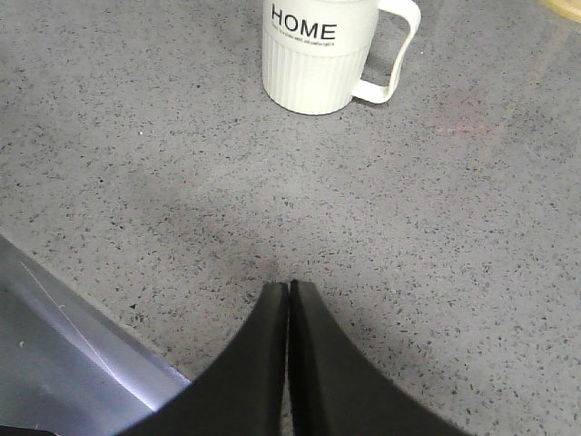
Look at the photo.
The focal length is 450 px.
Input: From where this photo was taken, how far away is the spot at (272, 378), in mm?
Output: 73 millimetres
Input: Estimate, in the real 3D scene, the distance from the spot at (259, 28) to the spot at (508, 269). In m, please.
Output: 0.286 metres
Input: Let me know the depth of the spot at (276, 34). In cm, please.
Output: 29.5 centimetres
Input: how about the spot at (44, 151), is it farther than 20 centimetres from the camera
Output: Yes
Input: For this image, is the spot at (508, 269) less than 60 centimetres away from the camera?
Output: Yes
